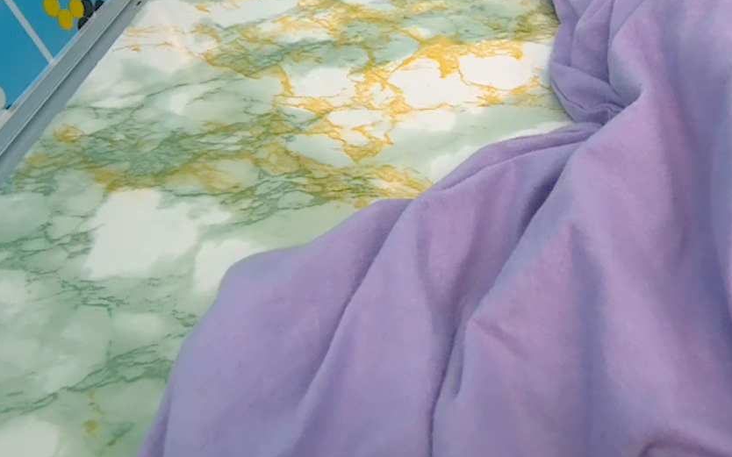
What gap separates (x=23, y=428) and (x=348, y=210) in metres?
0.12

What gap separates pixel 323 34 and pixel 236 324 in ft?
0.60

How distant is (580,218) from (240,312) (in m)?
0.10

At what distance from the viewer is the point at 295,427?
163mm

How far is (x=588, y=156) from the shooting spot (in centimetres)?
17.7

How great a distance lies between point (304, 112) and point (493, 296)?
14.8 centimetres

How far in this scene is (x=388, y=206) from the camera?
0.22 m

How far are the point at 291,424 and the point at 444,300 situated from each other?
0.06m

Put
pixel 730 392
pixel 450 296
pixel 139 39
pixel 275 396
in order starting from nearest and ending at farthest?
pixel 730 392, pixel 275 396, pixel 450 296, pixel 139 39

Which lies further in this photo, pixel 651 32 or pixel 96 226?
pixel 96 226

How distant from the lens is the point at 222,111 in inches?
11.68

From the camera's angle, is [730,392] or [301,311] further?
[301,311]

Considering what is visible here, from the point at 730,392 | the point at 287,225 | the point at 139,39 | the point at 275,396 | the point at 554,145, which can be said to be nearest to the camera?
the point at 730,392

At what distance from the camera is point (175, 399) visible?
0.564 feet

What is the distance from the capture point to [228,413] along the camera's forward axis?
16.8 centimetres

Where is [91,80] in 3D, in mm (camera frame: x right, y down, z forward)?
(-129, -70, 325)

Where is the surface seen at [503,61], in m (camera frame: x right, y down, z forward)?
(0.071, -0.080, 0.288)

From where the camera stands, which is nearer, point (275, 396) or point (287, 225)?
point (275, 396)

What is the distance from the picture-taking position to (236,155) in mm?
277

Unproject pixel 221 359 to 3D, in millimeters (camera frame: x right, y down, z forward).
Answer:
(-37, 33, 179)

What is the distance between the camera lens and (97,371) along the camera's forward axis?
0.739 ft

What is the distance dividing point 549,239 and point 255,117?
0.17 metres

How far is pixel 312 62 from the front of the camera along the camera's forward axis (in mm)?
309
